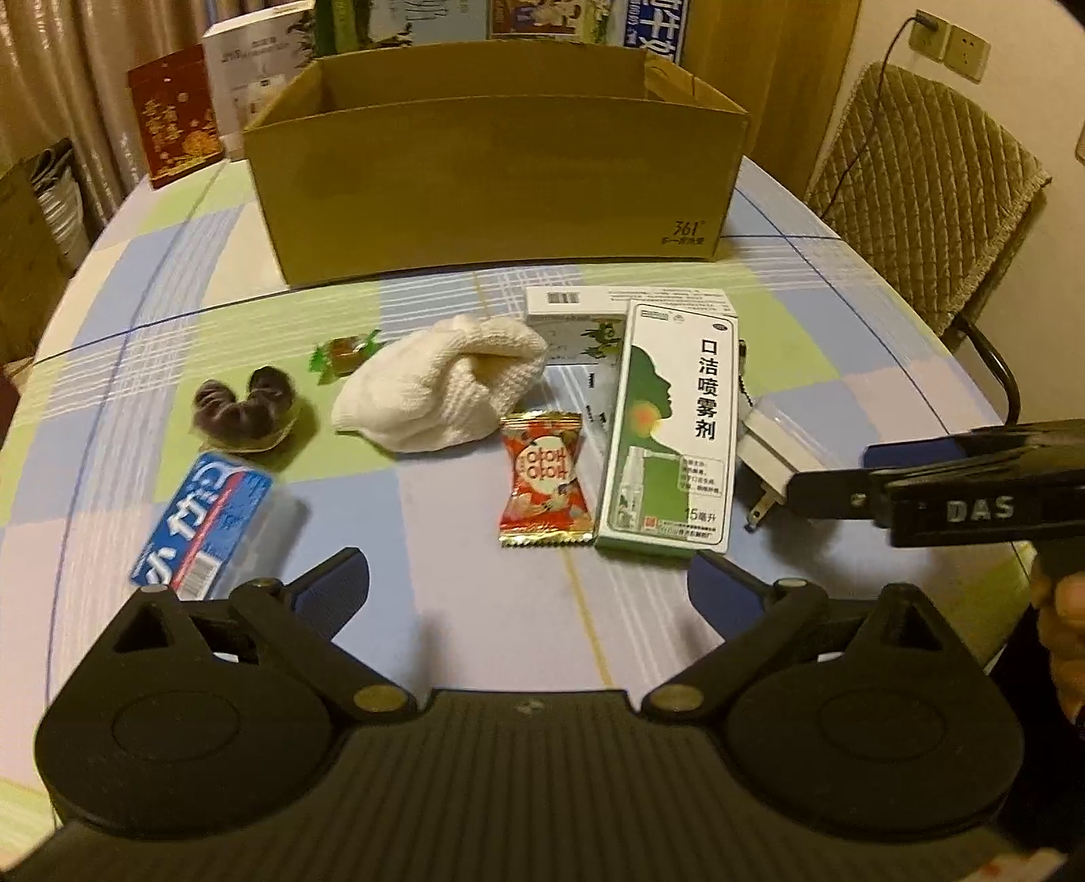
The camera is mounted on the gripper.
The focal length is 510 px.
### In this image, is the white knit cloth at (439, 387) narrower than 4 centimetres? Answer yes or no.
no

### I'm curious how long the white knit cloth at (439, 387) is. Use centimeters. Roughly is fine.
approx. 11 centimetres

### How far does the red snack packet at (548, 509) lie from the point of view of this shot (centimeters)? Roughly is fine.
approx. 22 centimetres

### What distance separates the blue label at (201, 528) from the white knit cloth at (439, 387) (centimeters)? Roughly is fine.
approx. 13 centimetres

